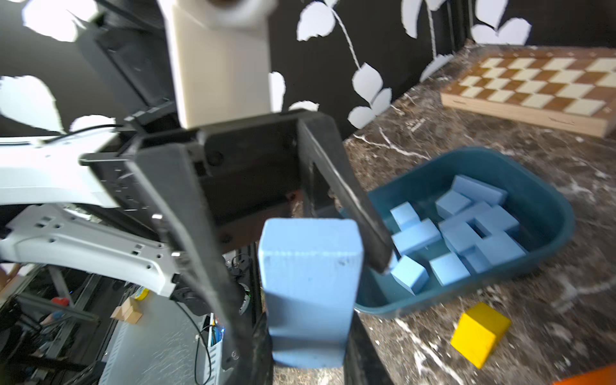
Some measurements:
| the long blue block seen at (310, 286) or point (302, 103) in front | long blue block seen at (310, 286) |
| point (302, 103) to the long blue block seen at (310, 286) dist (meters) | 0.573 |
| farther one between point (57, 111) and point (209, 22) | point (57, 111) |
